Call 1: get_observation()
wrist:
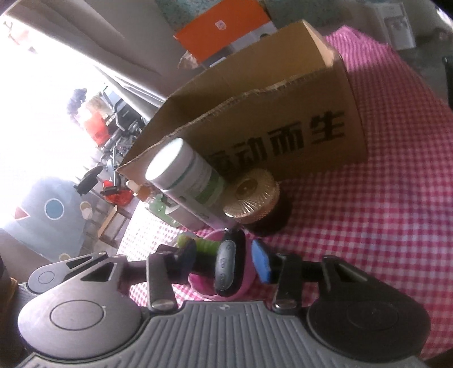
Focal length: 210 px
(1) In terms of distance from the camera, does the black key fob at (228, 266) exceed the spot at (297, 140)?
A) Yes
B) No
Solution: B
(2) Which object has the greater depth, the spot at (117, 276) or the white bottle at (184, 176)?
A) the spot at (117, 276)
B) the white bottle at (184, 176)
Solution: B
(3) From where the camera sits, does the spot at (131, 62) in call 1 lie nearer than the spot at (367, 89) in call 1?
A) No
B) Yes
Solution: A
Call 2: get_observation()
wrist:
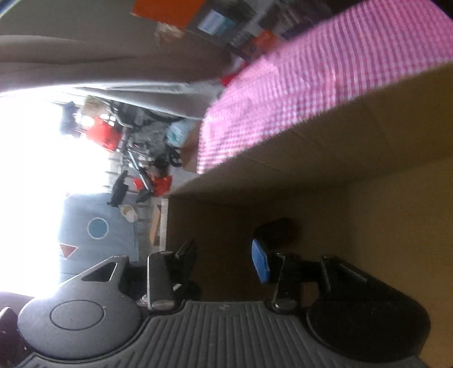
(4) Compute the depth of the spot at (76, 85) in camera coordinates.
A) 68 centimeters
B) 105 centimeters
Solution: A
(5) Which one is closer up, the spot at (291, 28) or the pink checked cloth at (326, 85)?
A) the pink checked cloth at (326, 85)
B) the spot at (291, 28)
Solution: A
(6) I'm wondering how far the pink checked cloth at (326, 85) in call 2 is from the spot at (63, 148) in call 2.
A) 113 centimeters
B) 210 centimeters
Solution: B
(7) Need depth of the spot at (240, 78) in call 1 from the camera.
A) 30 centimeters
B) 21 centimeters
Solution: A
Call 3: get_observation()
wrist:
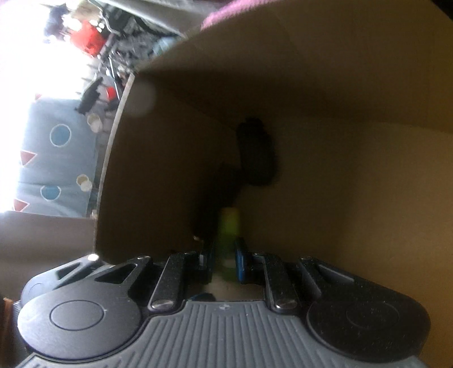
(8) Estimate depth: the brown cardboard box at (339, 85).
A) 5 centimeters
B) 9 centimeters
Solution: B
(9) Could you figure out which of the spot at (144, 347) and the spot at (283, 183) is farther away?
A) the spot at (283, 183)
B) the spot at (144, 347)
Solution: A
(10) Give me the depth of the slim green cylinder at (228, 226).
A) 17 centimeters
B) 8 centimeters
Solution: A
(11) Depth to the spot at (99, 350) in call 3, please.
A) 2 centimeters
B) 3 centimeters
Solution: B
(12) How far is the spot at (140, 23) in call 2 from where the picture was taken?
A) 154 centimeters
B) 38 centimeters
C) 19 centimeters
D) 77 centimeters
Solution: D
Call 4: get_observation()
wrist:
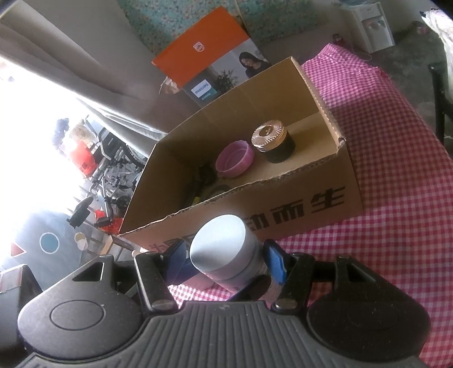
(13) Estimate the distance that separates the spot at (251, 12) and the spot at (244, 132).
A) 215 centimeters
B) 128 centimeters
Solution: B
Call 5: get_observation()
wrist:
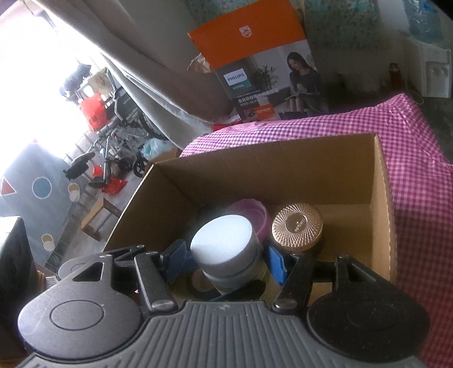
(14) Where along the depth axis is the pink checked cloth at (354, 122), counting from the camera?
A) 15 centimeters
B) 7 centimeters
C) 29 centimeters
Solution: C
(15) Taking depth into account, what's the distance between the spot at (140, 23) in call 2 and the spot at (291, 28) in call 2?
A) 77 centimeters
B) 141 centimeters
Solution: A
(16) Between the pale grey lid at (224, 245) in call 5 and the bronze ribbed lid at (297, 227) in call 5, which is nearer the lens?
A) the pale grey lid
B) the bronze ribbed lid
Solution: A
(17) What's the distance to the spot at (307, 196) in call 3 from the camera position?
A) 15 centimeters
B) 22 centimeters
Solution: A
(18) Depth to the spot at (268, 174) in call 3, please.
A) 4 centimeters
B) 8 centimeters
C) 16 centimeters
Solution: C
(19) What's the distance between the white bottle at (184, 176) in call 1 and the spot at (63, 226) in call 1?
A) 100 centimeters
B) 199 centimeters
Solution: B
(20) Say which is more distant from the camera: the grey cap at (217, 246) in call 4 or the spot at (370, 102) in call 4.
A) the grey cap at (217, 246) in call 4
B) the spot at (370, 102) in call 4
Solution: B
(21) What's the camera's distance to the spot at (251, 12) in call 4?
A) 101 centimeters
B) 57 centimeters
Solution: A
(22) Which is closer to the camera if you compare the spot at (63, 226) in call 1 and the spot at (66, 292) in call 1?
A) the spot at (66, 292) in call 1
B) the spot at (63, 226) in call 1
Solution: A
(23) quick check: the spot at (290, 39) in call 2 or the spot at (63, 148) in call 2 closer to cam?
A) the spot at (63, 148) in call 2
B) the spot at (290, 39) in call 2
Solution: B
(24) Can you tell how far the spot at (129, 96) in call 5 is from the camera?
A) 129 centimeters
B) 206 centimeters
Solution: A
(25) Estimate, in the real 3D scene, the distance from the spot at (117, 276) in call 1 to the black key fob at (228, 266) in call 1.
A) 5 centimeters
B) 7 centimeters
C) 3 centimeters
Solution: B
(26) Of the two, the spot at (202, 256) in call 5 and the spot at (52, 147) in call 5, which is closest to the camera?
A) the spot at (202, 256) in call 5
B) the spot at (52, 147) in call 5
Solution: A
